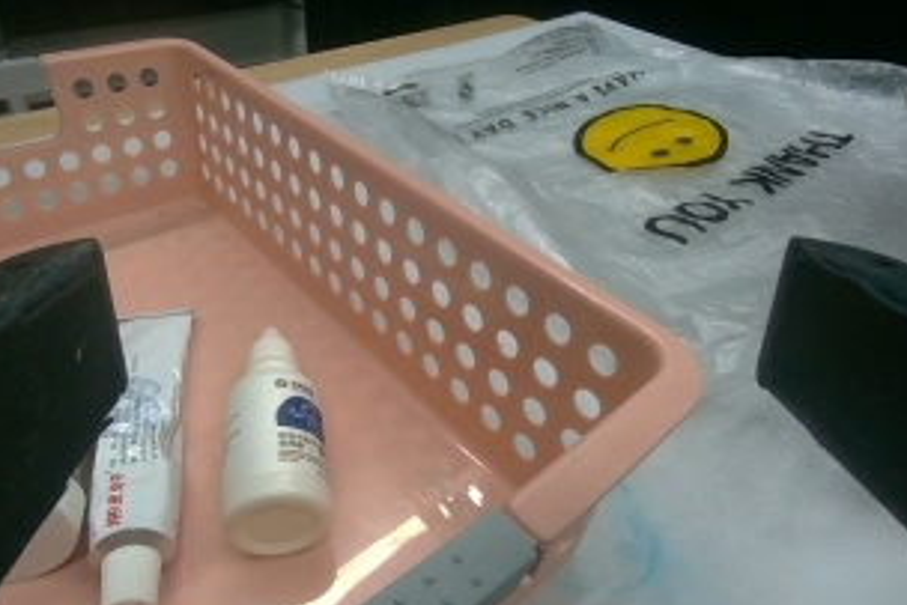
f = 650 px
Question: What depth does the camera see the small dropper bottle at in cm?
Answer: Around 18.7cm

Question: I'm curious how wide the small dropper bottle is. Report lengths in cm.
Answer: Around 2.8cm

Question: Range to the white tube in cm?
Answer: Around 19.4cm

